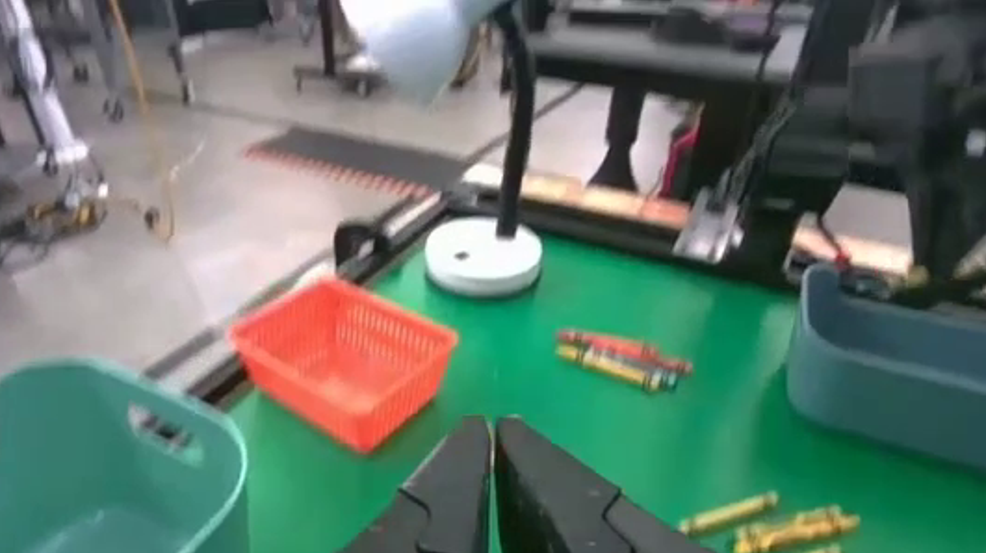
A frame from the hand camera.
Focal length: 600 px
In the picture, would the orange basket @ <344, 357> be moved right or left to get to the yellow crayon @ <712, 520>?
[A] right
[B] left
A

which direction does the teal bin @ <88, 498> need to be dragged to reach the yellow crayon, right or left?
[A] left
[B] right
B

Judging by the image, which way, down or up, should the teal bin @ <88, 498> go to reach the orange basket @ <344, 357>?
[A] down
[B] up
B

